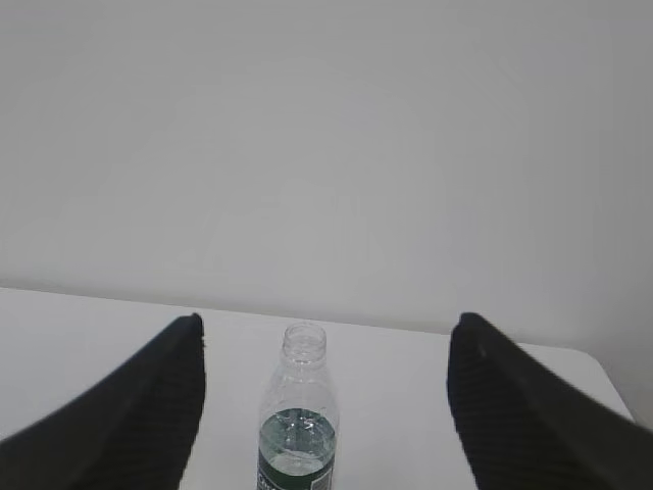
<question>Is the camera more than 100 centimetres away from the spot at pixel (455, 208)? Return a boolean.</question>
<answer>false</answer>
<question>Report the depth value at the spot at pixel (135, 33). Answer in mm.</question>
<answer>I'd estimate 527 millimetres.</answer>
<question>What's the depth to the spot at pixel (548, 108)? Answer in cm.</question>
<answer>Depth: 52 centimetres.</answer>
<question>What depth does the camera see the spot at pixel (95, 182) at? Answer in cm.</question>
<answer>Somewhere near 61 centimetres.</answer>
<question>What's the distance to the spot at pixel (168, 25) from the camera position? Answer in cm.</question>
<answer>Looks like 52 centimetres.</answer>
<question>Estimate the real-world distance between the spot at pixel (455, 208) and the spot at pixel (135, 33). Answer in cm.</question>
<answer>It comes to 40 centimetres.</answer>
